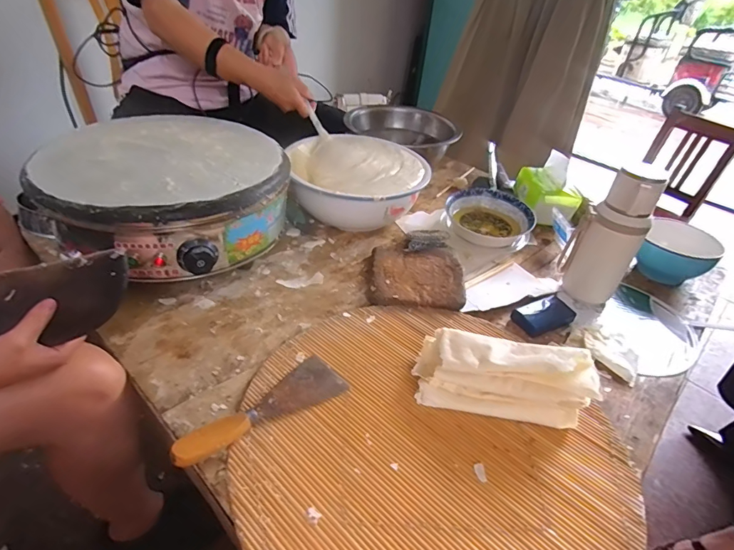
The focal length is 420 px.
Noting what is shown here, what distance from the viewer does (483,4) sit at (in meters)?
1.300

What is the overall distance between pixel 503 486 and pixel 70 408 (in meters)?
0.468

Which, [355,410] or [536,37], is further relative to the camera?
[536,37]

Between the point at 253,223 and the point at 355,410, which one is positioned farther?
the point at 253,223

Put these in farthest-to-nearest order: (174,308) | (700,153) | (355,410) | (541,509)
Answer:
(700,153) → (174,308) → (355,410) → (541,509)

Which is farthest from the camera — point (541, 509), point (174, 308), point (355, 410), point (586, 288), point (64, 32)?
point (64, 32)

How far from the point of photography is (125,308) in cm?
58.5

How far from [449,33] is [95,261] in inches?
73.78

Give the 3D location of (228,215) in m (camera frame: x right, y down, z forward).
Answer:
(-0.198, -0.085, 0.604)

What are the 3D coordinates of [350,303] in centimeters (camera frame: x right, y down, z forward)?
(-2.5, 4.5, 66.3)

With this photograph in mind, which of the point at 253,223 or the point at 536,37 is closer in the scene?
the point at 253,223

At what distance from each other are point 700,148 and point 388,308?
4.433ft

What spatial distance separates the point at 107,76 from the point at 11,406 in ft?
3.302

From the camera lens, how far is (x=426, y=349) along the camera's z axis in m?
0.548

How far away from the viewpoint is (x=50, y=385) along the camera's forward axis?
441 millimetres

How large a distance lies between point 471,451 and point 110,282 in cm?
42.9

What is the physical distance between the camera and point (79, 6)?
1142 millimetres

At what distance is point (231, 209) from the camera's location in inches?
23.03

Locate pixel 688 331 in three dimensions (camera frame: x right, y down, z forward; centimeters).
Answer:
(50.4, 8.9, 66.4)

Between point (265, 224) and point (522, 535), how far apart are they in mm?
527

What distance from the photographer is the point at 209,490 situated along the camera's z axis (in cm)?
42.2

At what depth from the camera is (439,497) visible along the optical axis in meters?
0.422

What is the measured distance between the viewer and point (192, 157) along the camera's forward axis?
2.137 feet
